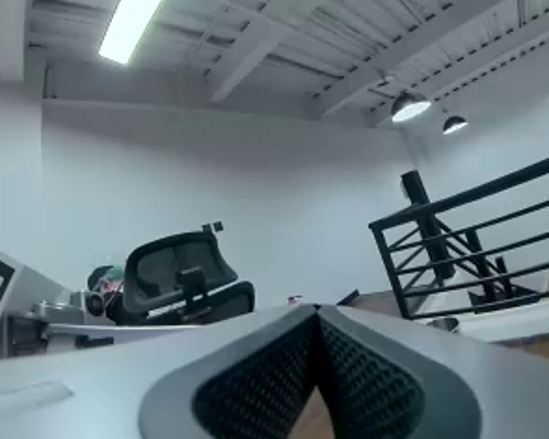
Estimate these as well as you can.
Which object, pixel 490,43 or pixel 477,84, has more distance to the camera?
Pixel 477,84.
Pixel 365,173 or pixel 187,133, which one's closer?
Pixel 187,133.
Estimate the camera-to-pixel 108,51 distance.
1.4 metres.
